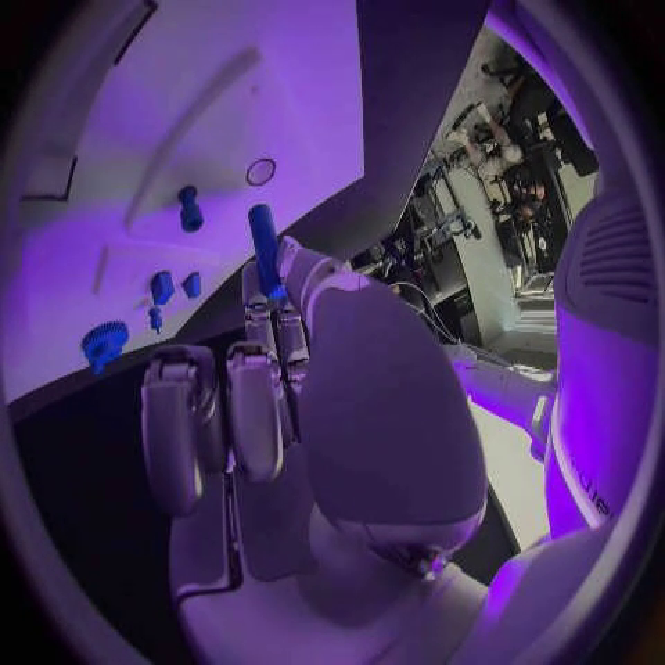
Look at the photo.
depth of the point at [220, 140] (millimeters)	69
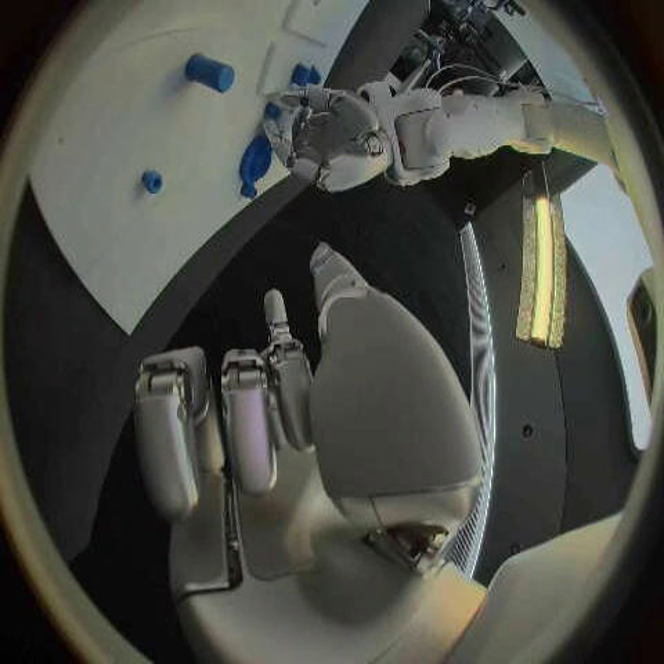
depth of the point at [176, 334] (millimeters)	281
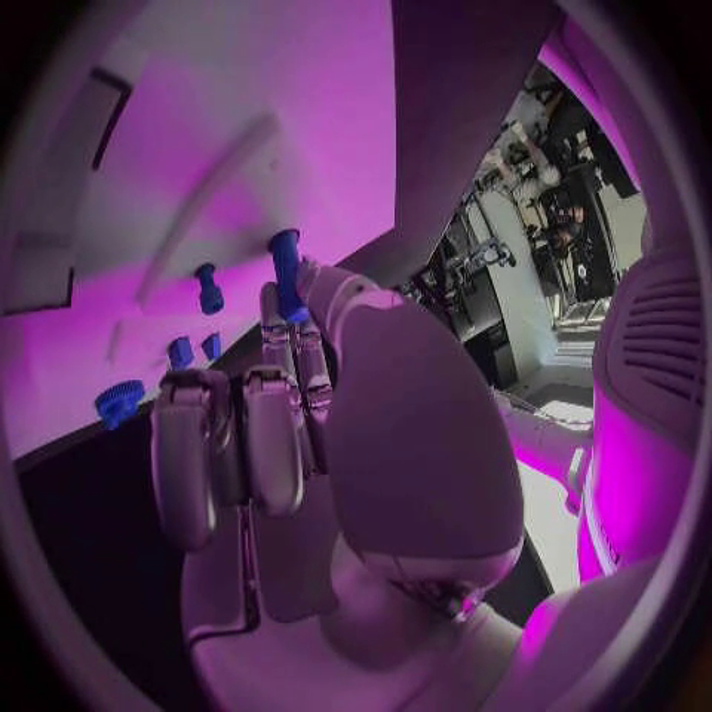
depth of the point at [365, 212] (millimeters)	146
